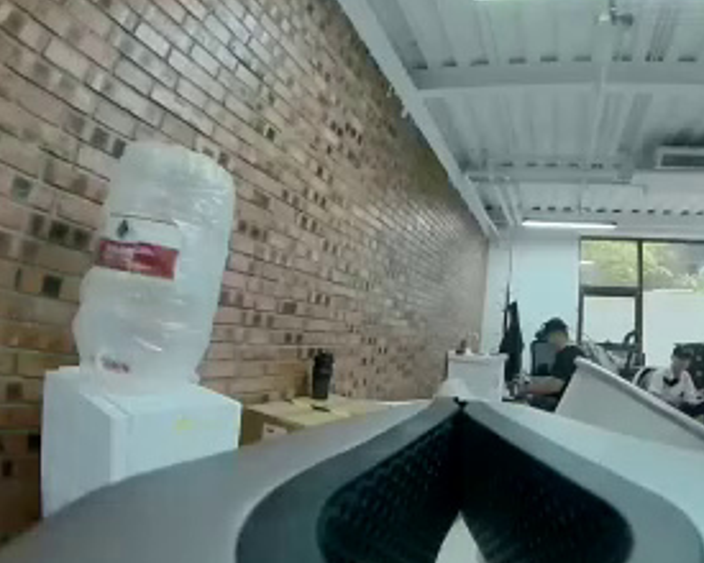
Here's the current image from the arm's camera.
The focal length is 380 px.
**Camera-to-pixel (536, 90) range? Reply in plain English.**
Looking through the camera, pixel (536, 90) is about 2.24 m away.

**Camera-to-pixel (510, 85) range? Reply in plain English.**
Looking through the camera, pixel (510, 85) is about 2.26 m away.

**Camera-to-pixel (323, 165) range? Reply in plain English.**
Looking through the camera, pixel (323, 165) is about 1.70 m away.

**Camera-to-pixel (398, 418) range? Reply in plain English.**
Looking through the camera, pixel (398, 418) is about 0.10 m away.

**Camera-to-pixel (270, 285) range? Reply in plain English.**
Looking through the camera, pixel (270, 285) is about 1.50 m away.

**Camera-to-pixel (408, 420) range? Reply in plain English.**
Looking through the camera, pixel (408, 420) is about 0.10 m away.

